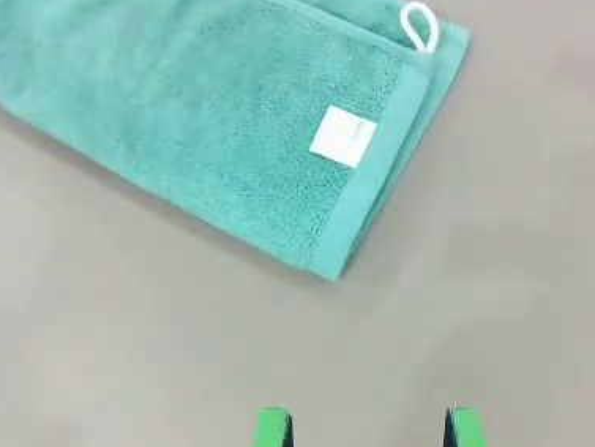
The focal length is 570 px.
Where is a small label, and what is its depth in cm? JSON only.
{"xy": [346, 138], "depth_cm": 34.3}
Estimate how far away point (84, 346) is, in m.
0.356
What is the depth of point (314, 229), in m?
0.346
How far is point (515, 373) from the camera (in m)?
0.357
